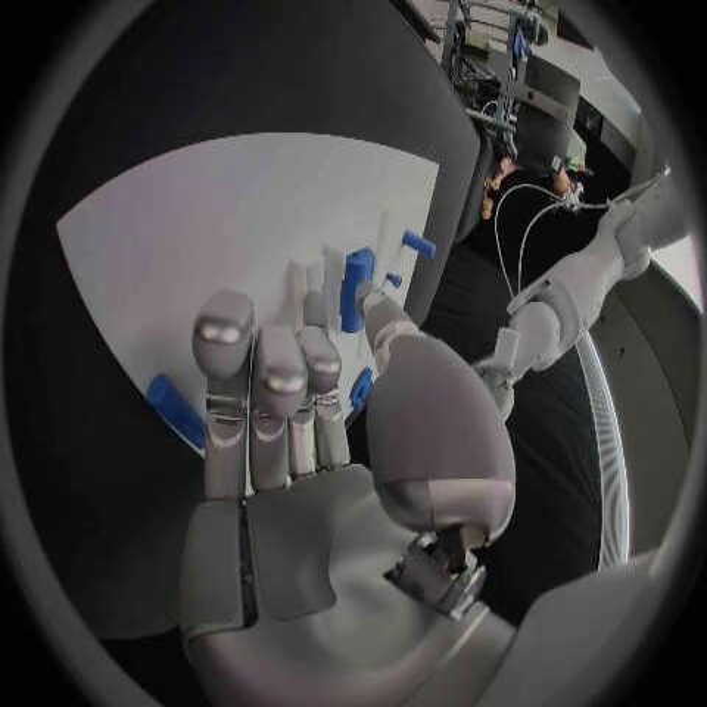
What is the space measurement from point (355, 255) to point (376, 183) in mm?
67

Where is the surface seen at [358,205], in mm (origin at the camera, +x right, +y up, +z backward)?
(10, 103, -154)

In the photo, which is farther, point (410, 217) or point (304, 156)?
point (410, 217)

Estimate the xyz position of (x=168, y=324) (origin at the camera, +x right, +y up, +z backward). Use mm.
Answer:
(-93, 12, -78)

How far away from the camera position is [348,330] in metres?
0.19

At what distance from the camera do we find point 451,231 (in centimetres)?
51.3

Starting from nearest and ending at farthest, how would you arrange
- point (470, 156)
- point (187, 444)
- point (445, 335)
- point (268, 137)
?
point (268, 137), point (187, 444), point (470, 156), point (445, 335)

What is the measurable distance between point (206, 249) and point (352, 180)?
11.5 cm

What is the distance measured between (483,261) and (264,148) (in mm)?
2908

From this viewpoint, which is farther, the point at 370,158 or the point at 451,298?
the point at 451,298

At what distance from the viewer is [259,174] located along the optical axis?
0.08 m

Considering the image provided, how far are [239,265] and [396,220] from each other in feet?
0.61

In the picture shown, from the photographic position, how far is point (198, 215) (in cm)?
7.0

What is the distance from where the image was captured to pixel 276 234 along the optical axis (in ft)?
0.36

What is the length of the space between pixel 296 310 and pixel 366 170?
0.11m

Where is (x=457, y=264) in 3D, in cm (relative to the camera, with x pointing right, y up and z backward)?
(125.4, 81.8, -199.5)

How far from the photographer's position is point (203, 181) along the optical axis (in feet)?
0.21

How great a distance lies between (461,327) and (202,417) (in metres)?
1.70

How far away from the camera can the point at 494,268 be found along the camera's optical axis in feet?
6.87

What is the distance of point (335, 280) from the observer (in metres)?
0.16

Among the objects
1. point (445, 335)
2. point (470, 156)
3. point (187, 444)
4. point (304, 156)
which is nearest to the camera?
point (304, 156)

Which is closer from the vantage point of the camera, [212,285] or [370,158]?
[212,285]

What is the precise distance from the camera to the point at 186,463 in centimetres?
12.4
